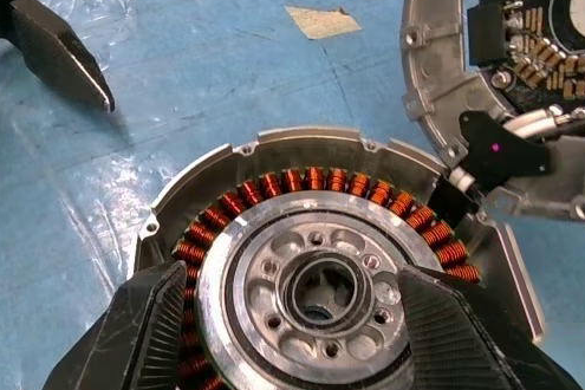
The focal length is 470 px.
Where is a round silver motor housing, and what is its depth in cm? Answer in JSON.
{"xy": [220, 181], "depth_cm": 12.7}
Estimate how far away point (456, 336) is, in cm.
7.9
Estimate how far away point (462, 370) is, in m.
0.076
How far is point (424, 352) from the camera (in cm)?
9.2
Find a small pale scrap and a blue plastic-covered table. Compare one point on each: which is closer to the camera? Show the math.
Small pale scrap: at (324, 24), depth ≈ 20.7 cm
Blue plastic-covered table: at (7, 241), depth ≈ 16.3 cm
Comparison: 16.3 < 20.7
Answer: blue plastic-covered table
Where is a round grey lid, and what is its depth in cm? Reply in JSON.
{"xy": [526, 86], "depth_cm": 10.5}
